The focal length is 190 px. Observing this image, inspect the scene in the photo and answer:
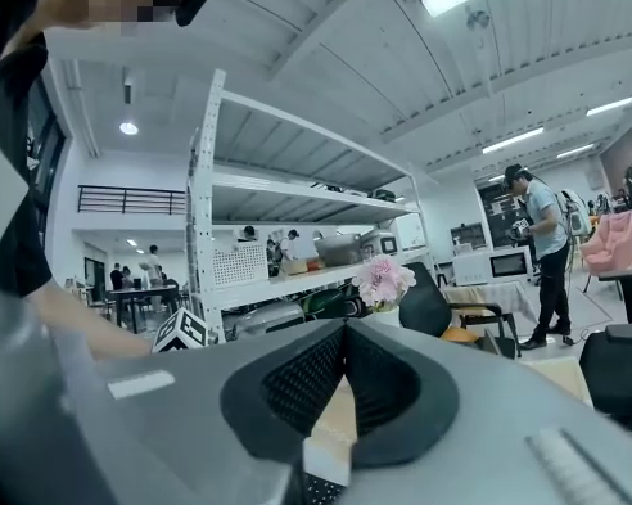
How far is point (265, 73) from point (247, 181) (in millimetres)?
1554

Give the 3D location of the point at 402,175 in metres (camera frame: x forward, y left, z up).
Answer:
(1.860, -0.929, 0.827)

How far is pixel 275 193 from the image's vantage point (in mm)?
849

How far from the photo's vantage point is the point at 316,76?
1.527 meters

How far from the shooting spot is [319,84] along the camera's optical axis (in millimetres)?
1636

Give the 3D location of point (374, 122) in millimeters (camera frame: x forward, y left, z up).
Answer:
(2339, -803, 1863)

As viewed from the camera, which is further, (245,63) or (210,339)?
(245,63)

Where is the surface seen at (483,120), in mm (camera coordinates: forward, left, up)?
(2066, -2765, 2168)

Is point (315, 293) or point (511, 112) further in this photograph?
point (511, 112)

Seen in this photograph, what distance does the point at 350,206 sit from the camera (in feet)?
4.220

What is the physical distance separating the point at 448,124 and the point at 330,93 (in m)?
2.092

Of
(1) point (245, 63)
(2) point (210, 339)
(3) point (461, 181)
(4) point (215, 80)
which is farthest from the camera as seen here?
(3) point (461, 181)

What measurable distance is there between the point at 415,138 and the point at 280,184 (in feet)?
10.380

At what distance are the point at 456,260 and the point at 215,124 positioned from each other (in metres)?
1.874

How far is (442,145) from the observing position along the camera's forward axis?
2966 mm

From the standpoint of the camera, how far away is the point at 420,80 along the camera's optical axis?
1513 mm

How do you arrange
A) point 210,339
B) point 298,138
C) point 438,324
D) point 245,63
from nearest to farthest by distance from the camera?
point 210,339, point 438,324, point 298,138, point 245,63

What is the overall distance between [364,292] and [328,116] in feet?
8.395

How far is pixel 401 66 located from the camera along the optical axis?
1352mm

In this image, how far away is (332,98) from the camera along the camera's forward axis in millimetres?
1859

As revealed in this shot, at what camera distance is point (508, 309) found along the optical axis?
103.7 cm

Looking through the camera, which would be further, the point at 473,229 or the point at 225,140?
the point at 473,229

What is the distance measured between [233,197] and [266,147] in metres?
0.545
